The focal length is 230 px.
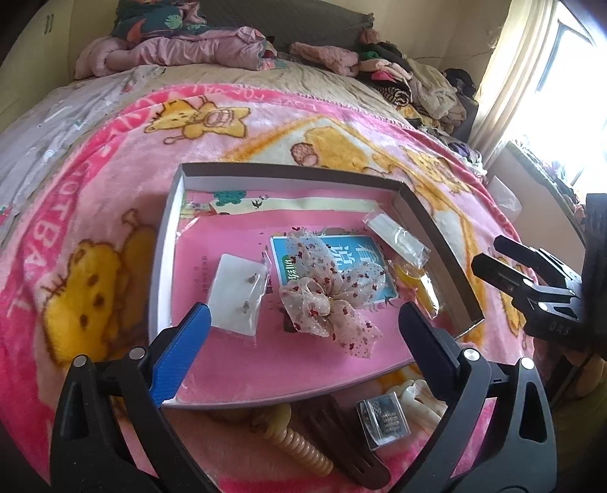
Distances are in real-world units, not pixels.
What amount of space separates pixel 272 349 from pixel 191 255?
4.28 inches

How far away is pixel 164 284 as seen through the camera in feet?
0.505

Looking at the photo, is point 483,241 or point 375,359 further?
point 483,241

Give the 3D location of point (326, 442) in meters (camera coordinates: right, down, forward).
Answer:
(0.017, 0.149, 0.126)

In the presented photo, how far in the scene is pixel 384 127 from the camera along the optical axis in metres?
0.637

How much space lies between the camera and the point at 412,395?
0.473 ft

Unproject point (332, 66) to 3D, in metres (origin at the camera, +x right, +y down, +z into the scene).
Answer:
(0.189, -1.146, 1.204)

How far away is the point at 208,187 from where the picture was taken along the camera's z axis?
0.246 m

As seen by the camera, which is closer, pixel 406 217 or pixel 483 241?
pixel 406 217

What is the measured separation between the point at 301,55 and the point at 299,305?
1.750 meters

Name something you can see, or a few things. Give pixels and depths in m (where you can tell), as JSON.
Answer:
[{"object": "shallow white cardboard tray", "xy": [166, 242], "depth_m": 0.171}, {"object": "sheer floral bow hair clip", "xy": [330, 299]}]

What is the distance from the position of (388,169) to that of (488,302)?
1.003 feet

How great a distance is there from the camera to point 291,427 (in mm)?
130

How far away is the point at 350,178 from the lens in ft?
0.964

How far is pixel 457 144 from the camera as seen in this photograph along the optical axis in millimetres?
1202

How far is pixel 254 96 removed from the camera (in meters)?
0.507

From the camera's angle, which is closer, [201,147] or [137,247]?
[137,247]

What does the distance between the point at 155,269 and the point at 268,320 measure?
0.095 m
